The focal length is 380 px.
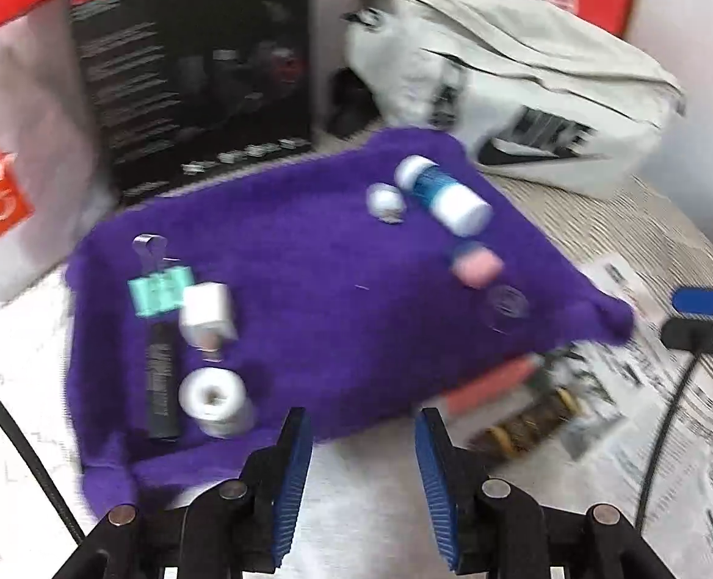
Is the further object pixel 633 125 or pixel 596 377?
pixel 633 125

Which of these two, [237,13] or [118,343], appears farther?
[237,13]

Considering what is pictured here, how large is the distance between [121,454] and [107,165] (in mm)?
265

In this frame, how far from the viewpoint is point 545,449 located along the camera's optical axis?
0.185 metres

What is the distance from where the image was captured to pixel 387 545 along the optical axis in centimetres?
15.3

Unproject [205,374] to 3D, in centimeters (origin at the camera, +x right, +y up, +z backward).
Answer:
(-7.7, -4.2, -17.6)

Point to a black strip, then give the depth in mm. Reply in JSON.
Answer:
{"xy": [161, 388], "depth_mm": 189}

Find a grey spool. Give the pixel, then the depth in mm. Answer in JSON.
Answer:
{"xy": [216, 401], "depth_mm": 171}

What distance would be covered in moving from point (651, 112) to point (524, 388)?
13.51 inches

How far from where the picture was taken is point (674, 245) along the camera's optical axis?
1.074ft

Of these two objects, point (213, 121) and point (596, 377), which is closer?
point (596, 377)

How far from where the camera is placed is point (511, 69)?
0.287m

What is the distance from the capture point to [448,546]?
63mm

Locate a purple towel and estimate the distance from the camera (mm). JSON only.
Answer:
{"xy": [344, 327], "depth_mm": 232}

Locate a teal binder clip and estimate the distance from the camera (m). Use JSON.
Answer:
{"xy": [158, 290], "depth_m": 0.231}

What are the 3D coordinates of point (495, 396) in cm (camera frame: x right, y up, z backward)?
(8.4, -6.4, -20.9)

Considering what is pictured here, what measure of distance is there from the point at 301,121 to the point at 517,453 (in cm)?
34.0

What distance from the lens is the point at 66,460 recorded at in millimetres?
165

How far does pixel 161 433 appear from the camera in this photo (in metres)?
0.173

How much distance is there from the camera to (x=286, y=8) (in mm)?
252

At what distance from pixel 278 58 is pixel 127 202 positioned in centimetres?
19.9

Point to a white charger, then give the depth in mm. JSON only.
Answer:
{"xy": [207, 315], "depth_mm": 204}
